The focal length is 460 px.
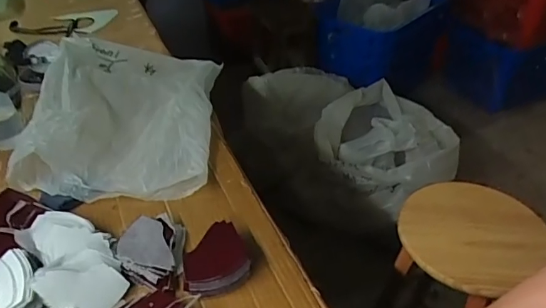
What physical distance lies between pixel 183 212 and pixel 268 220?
134 millimetres

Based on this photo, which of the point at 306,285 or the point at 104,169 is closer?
the point at 306,285

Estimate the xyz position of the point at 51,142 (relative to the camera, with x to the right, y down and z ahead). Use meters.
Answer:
(-0.346, -0.019, 0.705)

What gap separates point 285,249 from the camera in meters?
0.65

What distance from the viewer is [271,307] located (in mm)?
570

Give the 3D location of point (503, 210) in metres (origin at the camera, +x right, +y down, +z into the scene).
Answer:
(0.467, 0.114, 0.952)

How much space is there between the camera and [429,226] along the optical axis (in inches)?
36.01

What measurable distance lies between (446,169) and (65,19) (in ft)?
4.34

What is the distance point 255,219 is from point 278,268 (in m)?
0.10

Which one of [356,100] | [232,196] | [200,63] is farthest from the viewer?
[356,100]

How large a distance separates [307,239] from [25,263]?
101.5 centimetres

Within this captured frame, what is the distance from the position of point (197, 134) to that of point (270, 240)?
0.27 meters

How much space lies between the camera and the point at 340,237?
148.9cm

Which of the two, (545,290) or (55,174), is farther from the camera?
(55,174)

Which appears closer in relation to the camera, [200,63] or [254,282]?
[254,282]

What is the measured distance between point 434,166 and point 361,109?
1.332 feet

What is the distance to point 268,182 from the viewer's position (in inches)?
62.80

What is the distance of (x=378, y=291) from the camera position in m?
1.40

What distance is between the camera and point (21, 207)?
71.0 centimetres

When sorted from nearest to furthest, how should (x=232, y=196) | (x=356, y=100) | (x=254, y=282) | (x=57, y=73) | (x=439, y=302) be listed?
1. (x=254, y=282)
2. (x=232, y=196)
3. (x=57, y=73)
4. (x=439, y=302)
5. (x=356, y=100)

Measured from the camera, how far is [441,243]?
88.9cm

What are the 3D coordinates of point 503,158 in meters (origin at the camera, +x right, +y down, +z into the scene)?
(0.964, 0.019, 1.973)

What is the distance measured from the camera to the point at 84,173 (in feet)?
2.47
